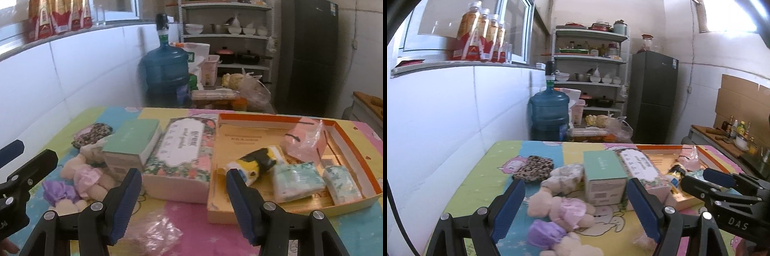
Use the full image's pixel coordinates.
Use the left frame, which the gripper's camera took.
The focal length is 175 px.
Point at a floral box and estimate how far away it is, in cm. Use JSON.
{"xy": [181, 153], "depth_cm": 22.2}
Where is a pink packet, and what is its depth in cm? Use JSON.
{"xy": [304, 141], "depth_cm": 24.5}
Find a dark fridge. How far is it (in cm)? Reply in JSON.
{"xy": [308, 52], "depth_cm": 130.1}
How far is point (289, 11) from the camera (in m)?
1.28
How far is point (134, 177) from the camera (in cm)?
10.6
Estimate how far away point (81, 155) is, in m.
0.27
